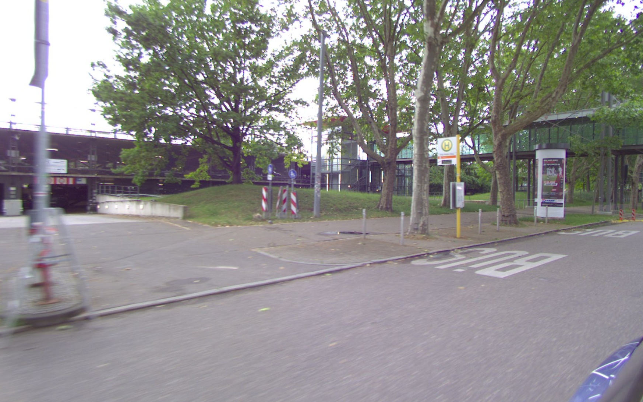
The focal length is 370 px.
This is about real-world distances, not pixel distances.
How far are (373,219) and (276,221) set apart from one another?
5015 millimetres

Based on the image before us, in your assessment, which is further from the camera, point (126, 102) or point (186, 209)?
point (126, 102)

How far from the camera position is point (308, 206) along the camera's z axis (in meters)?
19.9

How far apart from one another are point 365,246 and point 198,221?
24.0ft

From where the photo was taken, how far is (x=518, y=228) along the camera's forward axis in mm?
15407

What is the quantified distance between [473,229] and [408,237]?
191 inches

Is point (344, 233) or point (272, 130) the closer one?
point (344, 233)

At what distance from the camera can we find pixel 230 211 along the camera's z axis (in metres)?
16.5

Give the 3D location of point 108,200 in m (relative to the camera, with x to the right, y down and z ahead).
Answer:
(-15.31, -0.03, 25.82)

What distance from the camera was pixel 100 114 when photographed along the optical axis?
1746cm

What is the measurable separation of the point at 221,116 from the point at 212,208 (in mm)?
6313

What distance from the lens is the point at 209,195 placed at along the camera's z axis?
64.0ft

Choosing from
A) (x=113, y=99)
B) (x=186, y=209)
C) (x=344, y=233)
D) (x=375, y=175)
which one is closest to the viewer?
(x=344, y=233)

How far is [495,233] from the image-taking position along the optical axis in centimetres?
1375

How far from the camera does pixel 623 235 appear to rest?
13.9 metres

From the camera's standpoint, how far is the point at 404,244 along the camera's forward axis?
1030 cm

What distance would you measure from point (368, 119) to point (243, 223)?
11622 mm

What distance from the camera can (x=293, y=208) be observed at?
1699 cm

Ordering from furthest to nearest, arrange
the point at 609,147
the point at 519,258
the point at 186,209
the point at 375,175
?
the point at 375,175, the point at 609,147, the point at 186,209, the point at 519,258

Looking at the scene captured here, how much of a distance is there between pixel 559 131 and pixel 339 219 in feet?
81.7

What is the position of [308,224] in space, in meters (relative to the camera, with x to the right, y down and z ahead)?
(-0.53, 0.89, 14.54)

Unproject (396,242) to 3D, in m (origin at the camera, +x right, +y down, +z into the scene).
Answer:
(2.20, 1.15, 10.80)

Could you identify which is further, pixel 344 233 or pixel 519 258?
pixel 344 233
